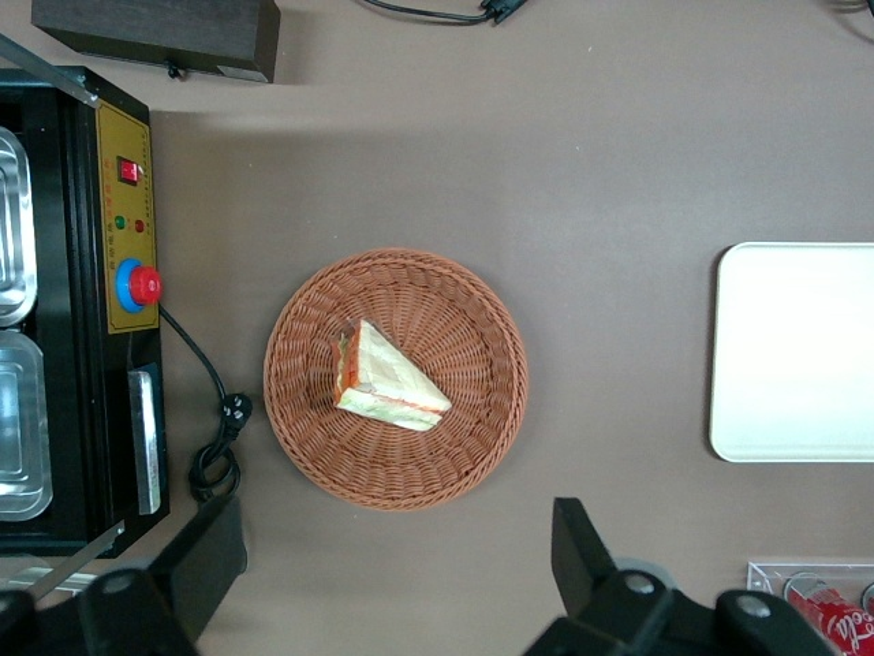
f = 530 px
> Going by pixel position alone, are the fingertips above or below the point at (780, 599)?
Above.
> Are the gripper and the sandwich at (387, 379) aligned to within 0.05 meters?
no
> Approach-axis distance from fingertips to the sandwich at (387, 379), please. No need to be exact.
Approximately 37 centimeters.
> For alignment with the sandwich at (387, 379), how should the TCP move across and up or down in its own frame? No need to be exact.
4 centimeters to the left and 5 centimeters down.
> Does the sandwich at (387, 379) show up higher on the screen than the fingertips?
Yes.
